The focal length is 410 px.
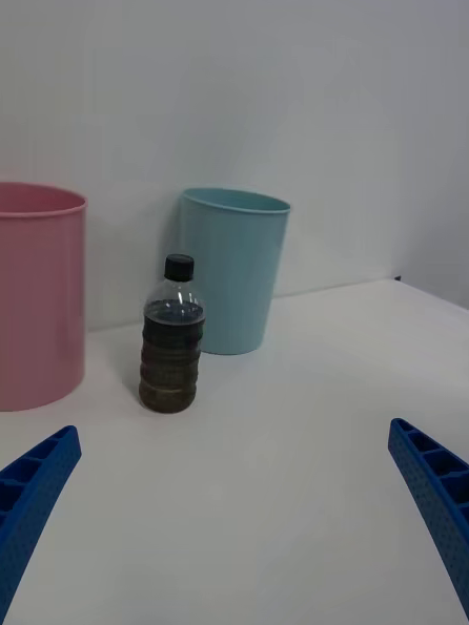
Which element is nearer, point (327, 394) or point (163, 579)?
point (163, 579)

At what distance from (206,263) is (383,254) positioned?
61.8 centimetres

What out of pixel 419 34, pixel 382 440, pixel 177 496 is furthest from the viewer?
pixel 419 34

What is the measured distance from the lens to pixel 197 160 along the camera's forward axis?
0.616 meters

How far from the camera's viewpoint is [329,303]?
881mm

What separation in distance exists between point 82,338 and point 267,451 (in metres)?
0.258

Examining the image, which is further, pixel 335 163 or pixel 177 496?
pixel 335 163

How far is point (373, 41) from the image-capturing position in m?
0.713

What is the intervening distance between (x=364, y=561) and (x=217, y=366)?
0.323 metres

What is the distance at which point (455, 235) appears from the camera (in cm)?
120.9

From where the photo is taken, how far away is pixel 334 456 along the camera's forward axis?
0.447m

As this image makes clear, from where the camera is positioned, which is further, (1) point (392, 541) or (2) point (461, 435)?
(2) point (461, 435)

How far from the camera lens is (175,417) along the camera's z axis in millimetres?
483

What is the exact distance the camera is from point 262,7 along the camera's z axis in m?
0.573

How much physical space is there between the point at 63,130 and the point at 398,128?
66.7 centimetres

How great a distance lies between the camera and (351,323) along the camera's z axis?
80.4 cm

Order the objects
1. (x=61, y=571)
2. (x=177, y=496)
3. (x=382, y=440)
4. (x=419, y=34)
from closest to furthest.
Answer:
(x=61, y=571)
(x=177, y=496)
(x=382, y=440)
(x=419, y=34)

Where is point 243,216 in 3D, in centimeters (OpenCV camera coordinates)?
(1.2, -12.4, 53.8)

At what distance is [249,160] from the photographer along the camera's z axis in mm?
670

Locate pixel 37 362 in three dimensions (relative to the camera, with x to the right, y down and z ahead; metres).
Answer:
(-0.214, 0.055, 0.448)

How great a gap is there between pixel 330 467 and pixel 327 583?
0.130m

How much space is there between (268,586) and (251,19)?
2.188 ft

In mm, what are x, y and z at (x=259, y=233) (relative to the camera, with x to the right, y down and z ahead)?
(33, -106, 558)
